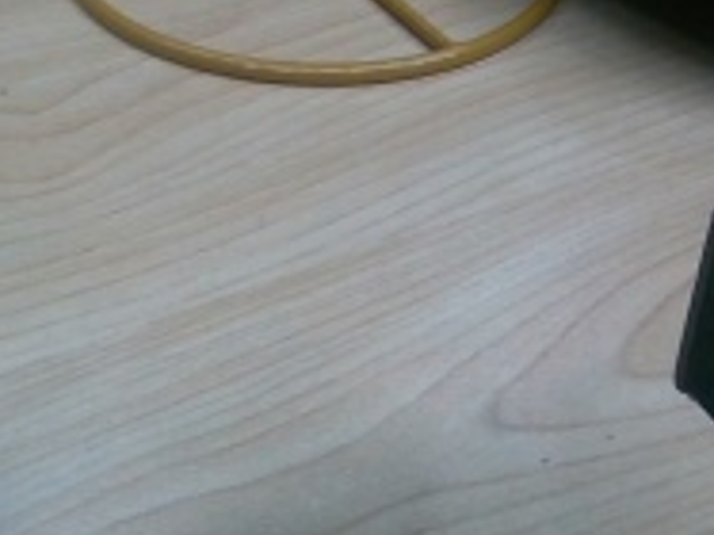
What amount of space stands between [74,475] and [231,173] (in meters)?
0.08

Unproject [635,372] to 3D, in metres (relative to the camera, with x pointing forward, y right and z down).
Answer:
(0.163, 0.049, 0.019)

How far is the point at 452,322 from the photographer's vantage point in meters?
0.17

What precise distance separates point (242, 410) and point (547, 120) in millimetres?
111

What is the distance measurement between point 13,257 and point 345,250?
69 mm

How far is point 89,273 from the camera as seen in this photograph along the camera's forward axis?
16.3 cm

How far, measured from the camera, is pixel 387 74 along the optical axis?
214mm

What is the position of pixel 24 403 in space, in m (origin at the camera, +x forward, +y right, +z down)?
(0.142, -0.059, 0.024)

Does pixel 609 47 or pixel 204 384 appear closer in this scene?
pixel 204 384

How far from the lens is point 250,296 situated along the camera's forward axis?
0.538 ft

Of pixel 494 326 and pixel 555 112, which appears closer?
pixel 494 326

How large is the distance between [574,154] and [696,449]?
0.07 m

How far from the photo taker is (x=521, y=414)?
15.4cm

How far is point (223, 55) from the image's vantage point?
210 millimetres

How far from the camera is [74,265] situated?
0.537ft

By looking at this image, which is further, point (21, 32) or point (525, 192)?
point (21, 32)

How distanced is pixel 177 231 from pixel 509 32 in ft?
0.37

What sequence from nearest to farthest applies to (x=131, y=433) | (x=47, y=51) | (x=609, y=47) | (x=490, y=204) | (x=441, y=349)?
(x=131, y=433) → (x=441, y=349) → (x=490, y=204) → (x=47, y=51) → (x=609, y=47)

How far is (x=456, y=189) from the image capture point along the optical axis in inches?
7.54

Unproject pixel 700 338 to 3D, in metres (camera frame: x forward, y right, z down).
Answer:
(0.099, 0.037, 0.007)

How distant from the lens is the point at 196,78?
0.686 feet

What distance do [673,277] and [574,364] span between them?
3.4cm

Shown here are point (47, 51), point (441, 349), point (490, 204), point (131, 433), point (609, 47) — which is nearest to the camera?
point (131, 433)
